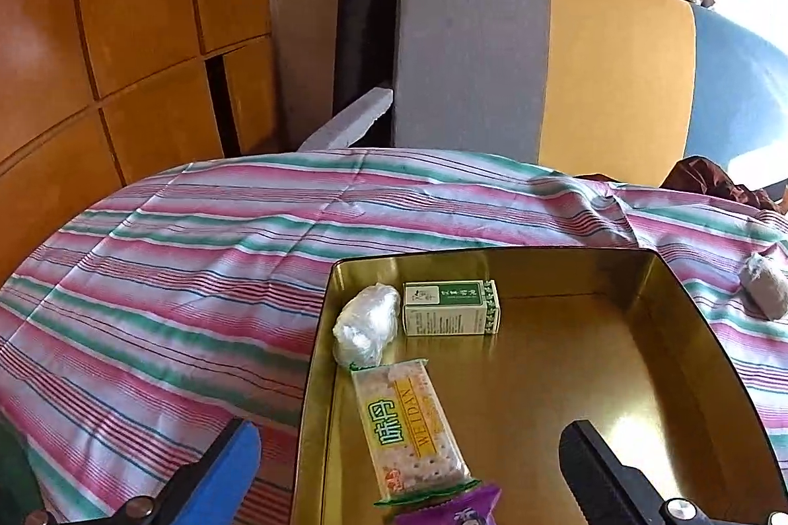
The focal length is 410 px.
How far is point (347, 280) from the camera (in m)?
0.315
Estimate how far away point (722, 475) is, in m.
0.203
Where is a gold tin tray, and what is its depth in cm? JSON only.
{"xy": [702, 374], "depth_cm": 24.1}
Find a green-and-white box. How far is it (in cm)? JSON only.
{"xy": [450, 306], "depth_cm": 29.4}
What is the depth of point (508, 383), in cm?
28.1
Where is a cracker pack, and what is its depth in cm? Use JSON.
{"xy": [407, 428], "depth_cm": 23.2}
